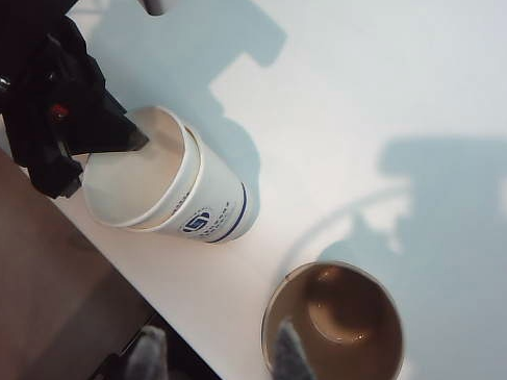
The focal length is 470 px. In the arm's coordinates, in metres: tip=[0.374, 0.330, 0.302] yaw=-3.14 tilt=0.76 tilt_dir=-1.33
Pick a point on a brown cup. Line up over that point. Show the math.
Brown cup: at (338, 326)
Where the gripper would land: (335, 265)
Offset right in the image ≈ 0.001 m
Offset up in the image ≈ -0.041 m
Image right, in the arm's axes = (cos(yaw), sin(yaw)) = (cos(-3.14), sin(-3.14)) = (-1.000, -0.002)
Image up, in the arm's axes = (-sin(yaw), cos(yaw)) = (0.002, -1.000)
Move = offset right · image right + offset up · image up = 0.001 · (-1.000, -0.002) + (-0.041) · (0.002, -1.000) = (-0.001, 0.041) m
Target = tip + move = (0.374, 0.330) + (-0.001, 0.041) = (0.373, 0.371) m
Distance to move = √((-0.001)² + 0.041²) = 0.041 m
Lined up already (within 0.02 m)? 0.041 ≥ 0.02, so no
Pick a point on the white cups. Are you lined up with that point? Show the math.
White cups: at (193, 196)
Where the gripper would land: (335, 265)
Offset right in the image ≈ -0.070 m
Offset up in the image ≈ 0.040 m
Image right, in the arm's axes = (cos(yaw), sin(yaw)) = (cos(-3.14), sin(-3.14)) = (-1.000, -0.002)
Image up, in the arm's axes = (-sin(yaw), cos(yaw)) = (0.002, -1.000)
Move = offset right · image right + offset up · image up = -0.070 · (-1.000, -0.002) + 0.040 · (0.002, -1.000) = (0.070, -0.040) m
Target = tip + move = (0.374, 0.330) + (0.070, -0.040) = (0.444, 0.290) m
Distance to move = √(0.070² + (-0.040)²) = 0.081 m
Lined up (within 0.02 m)? 0.081 ≥ 0.02, so no
